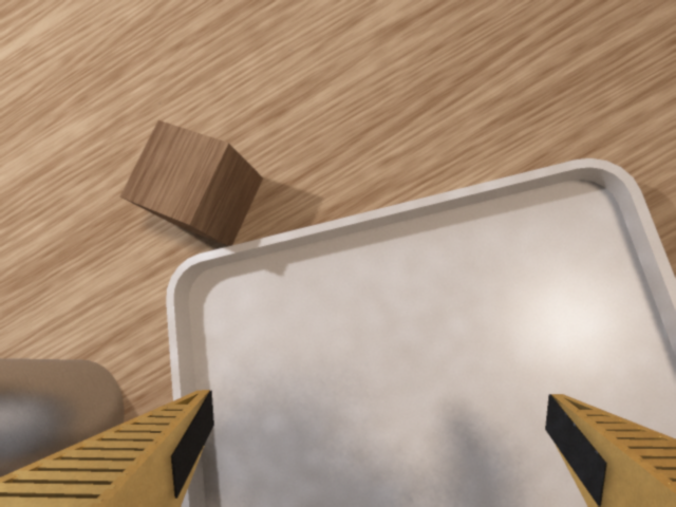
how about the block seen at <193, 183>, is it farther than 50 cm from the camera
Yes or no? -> No.
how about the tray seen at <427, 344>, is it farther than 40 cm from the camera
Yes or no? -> No.
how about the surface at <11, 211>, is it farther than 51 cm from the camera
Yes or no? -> No.
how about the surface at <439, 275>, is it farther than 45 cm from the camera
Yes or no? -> No.
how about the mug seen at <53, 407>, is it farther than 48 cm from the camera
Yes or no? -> No.
